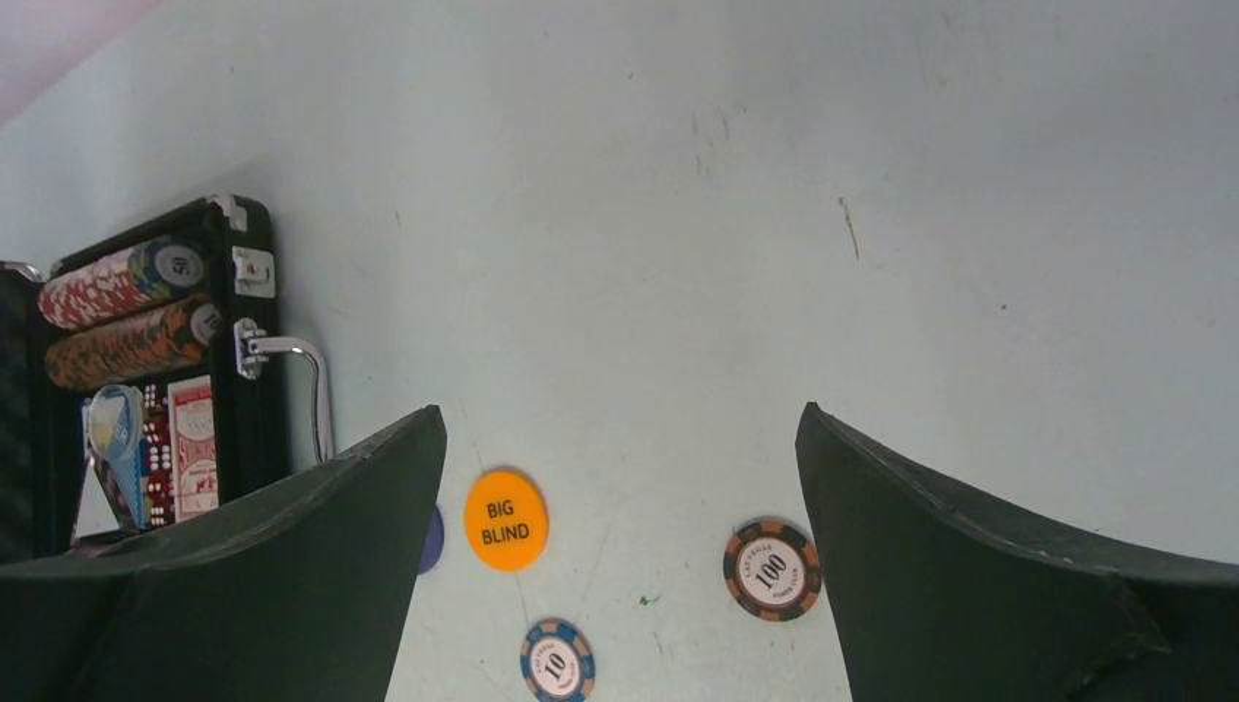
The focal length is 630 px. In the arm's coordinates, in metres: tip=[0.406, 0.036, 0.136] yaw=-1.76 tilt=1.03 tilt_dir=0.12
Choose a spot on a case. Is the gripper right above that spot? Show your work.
Case: pixel (225, 220)
Where the gripper would land: (757, 408)
Offset right in the picture ≈ -0.300 m
Offset up in the picture ≈ 0.106 m
Picture right, in the arm's axes = (cos(yaw), sin(yaw)) = (cos(-1.76), sin(-1.76)) = (-0.188, -0.982)
Picture up, in the arm's axes = (-sin(yaw), cos(yaw)) = (0.982, -0.188)
Move = offset right × picture right + offset up × picture up = -0.300 × (-0.188, -0.982) + 0.106 × (0.982, -0.188) = (0.160, 0.275) m
Target = tip + move = (0.406, 0.036) + (0.160, 0.275) = (0.566, 0.311) m
Length of the move = √(0.160² + 0.275²) = 0.318 m
Lined up (within 0.02 m)? 0.318 ≥ 0.02, so no
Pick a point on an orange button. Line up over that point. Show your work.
Orange button: pixel (504, 508)
Where the gripper would land: (757, 408)
Offset right in the picture ≈ -0.126 m
Offset up in the picture ≈ -0.051 m
Picture right, in the arm's axes = (cos(yaw), sin(yaw)) = (cos(-1.76), sin(-1.76)) = (-0.188, -0.982)
Picture up, in the arm's axes = (-sin(yaw), cos(yaw)) = (0.982, -0.188)
Move = offset right × picture right + offset up × picture up = -0.126 × (-0.188, -0.982) + (-0.051) × (0.982, -0.188) = (-0.026, 0.133) m
Target = tip + move = (0.406, 0.036) + (-0.026, 0.133) = (0.380, 0.169) m
Length of the move = √((-0.026)² + 0.133²) = 0.136 m
Already lined up (within 0.02 m)? 0.136 ≥ 0.02, so no
